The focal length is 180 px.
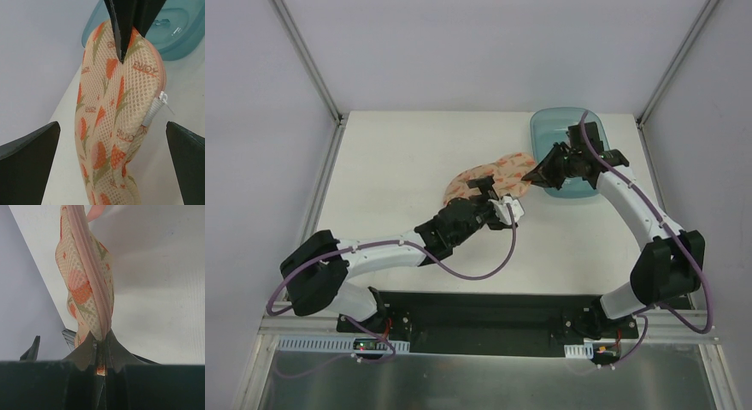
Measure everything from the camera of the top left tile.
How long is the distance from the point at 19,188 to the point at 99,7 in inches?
22.28

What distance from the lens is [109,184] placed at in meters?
0.17

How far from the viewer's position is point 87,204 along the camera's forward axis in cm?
38.5

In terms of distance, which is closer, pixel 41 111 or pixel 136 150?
pixel 136 150

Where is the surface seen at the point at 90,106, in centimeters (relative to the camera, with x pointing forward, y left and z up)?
(21.0, 1.3, -0.5)

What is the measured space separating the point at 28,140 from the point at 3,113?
0.52 m

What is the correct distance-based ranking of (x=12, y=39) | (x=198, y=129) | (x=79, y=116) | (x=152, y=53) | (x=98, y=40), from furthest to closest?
(x=12, y=39) > (x=198, y=129) > (x=79, y=116) > (x=98, y=40) > (x=152, y=53)

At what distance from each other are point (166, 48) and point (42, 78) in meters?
0.42

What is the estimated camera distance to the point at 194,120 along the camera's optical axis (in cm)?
29.5

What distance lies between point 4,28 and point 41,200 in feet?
1.67

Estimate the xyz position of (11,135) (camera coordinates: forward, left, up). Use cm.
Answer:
(59.3, 28.8, -10.5)

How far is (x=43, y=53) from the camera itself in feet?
1.87

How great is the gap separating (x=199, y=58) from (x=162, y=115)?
12.8cm

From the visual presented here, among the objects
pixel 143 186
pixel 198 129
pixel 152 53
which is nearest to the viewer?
pixel 152 53

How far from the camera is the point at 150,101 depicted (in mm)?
129

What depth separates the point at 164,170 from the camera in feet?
0.98

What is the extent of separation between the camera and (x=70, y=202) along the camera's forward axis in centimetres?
42.0

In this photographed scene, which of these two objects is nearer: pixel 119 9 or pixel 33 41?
pixel 119 9

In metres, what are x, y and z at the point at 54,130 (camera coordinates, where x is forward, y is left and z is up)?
(0.142, 0.036, -0.021)

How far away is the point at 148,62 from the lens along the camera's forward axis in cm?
13.4

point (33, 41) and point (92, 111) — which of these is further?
point (33, 41)

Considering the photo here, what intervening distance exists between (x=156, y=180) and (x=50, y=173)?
328mm

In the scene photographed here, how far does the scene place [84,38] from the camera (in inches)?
20.97
